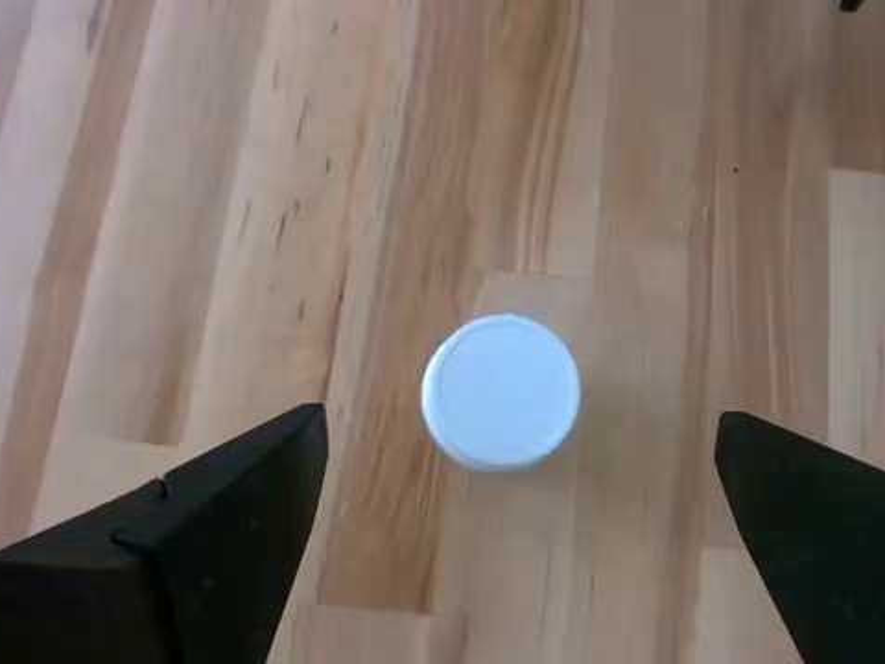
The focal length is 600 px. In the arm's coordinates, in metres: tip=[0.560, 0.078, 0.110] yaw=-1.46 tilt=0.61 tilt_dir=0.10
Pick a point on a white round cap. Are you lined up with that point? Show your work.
White round cap: at (502, 391)
Going straight down, the gripper lands at: (522, 452)
Gap right in the picture ~ -0.005 m
Gap up in the picture ~ 0.014 m
Picture right, in the arm's axes = (cos(yaw), sin(yaw)) = (cos(-1.46), sin(-1.46)) = (0.111, -0.994)
Picture up, in the arm's axes = (-sin(yaw), cos(yaw)) = (0.994, 0.111)
Move = gap right * picture right + gap up * picture up = -0.005 * (0.111, -0.994) + 0.014 * (0.994, 0.111) = (0.013, 0.007) m
Goal = tip + move = (0.560, 0.078) + (0.013, 0.007) = (0.573, 0.085) m
Length of the move = sqrt(0.013**2 + 0.007**2) = 0.015 m
Lined up (within 0.02 m)? 0.015 < 0.02, so yes
